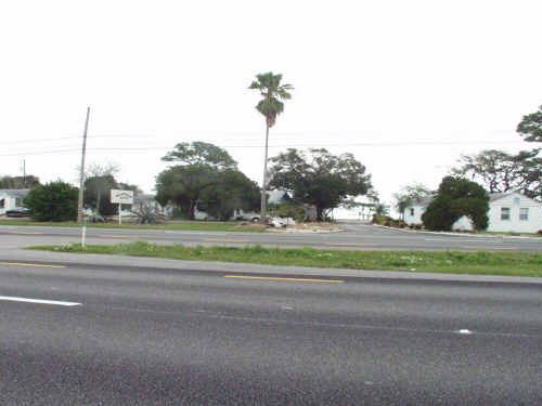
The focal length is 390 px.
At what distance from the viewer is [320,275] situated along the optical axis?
998cm

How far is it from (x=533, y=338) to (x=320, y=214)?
64.1 meters

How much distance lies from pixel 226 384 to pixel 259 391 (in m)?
0.32

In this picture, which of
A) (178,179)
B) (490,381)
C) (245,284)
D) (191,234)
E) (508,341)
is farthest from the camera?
(178,179)

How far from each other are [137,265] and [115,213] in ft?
180

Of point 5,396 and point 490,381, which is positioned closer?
point 5,396

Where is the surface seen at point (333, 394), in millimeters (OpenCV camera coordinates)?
(525, 1624, 3363)

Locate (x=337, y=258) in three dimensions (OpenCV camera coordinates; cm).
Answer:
(221, 184, 1324)

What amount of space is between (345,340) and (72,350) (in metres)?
3.10

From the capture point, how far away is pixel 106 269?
10259 millimetres

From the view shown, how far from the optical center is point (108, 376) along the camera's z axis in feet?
11.7

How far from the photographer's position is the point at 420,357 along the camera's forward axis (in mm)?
4280

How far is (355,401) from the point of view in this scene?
3273 millimetres

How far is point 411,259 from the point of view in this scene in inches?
515

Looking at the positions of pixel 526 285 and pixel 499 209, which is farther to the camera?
pixel 499 209

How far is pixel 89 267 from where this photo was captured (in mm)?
10349

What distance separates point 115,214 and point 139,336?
61.6 metres

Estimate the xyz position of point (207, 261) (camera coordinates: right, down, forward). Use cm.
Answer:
(-198, 182, 1222)

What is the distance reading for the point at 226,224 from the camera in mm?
41407

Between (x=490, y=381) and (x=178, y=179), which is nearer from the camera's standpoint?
(x=490, y=381)

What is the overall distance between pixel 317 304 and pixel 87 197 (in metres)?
53.3

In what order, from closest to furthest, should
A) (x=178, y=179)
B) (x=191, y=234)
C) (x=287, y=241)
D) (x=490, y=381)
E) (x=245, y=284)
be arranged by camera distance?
(x=490, y=381)
(x=245, y=284)
(x=287, y=241)
(x=191, y=234)
(x=178, y=179)

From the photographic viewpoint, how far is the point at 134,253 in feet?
44.4
